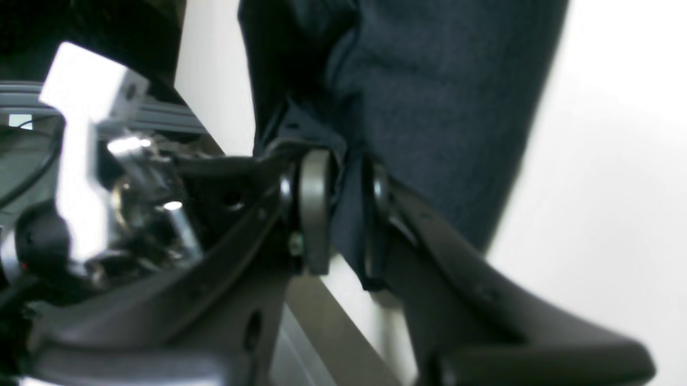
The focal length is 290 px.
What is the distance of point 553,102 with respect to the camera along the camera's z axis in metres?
0.156

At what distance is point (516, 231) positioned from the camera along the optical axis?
17.2 centimetres

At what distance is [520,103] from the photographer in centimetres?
16.3

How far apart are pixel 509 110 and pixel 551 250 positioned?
0.267 feet

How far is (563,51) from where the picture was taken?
0.150 meters

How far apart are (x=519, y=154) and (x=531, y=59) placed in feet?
0.167

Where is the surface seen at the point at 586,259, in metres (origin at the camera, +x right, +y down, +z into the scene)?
(0.126, 0.034, 0.153)

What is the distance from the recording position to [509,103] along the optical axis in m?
0.165

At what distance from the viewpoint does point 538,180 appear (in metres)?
0.164

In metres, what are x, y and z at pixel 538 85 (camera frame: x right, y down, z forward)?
(0.104, -0.058, 0.158)

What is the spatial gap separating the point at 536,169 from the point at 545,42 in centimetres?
6.7

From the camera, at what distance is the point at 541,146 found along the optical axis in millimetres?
162

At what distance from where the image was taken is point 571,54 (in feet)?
0.486
